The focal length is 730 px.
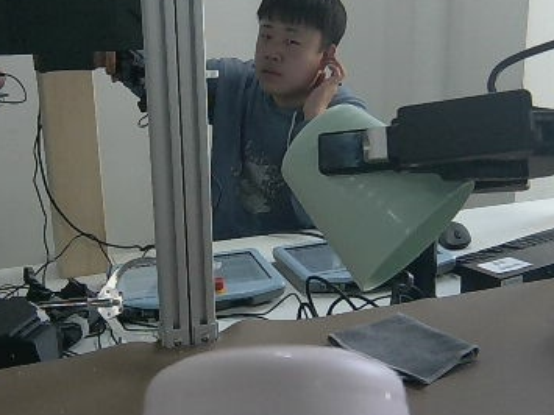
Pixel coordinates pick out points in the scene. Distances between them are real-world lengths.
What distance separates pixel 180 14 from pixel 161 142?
13.5 centimetres

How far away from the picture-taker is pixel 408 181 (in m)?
0.382

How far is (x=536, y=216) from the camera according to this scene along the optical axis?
1786 millimetres

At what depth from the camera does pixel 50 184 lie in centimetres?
135.2

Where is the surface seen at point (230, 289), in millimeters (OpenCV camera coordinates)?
(-81, 141, 1242)

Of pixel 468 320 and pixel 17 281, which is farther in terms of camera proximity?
pixel 17 281

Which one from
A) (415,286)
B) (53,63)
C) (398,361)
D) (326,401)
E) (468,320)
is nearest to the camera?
(326,401)

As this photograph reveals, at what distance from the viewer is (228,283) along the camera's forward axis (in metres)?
1.270

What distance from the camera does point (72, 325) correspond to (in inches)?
43.35

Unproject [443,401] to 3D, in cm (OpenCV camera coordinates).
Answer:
(16.4, 19.2, 72.4)

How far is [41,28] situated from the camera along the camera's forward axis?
50.47 inches

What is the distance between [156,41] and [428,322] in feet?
1.548

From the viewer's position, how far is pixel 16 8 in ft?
4.128

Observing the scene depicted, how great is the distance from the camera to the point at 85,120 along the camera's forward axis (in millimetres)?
1346

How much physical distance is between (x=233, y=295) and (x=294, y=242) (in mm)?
385

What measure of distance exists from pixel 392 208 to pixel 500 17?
239.9 centimetres

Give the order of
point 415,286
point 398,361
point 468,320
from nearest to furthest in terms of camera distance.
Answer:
point 398,361, point 468,320, point 415,286

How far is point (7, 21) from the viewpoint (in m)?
1.257

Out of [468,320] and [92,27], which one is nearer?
[468,320]

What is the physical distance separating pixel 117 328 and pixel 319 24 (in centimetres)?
78.9

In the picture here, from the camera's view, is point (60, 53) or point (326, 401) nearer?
point (326, 401)

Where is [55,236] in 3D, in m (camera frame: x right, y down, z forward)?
(-0.427, 0.056, 1.375)

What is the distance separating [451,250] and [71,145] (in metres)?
0.799
